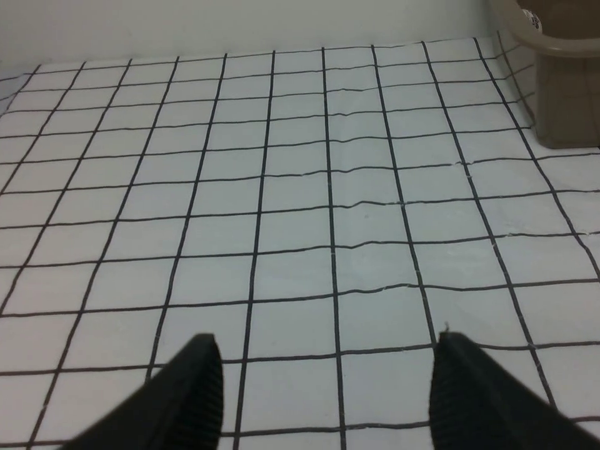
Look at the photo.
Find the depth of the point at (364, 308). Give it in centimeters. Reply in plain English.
In camera coordinates, the point at (364, 308) has a depth of 29.7 centimeters.
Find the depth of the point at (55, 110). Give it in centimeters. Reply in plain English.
In camera coordinates, the point at (55, 110) has a depth of 48.9 centimeters.
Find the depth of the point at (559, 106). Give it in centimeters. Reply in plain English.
In camera coordinates, the point at (559, 106) has a depth of 36.1 centimeters.
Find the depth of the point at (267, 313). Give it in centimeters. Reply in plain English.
In camera coordinates, the point at (267, 313) has a depth of 30.0 centimeters.
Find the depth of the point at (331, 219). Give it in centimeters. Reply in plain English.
In camera coordinates, the point at (331, 219) has a depth of 35.5 centimeters.
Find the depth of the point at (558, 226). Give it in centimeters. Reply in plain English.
In camera coordinates, the point at (558, 226) has a depth of 33.3 centimeters.
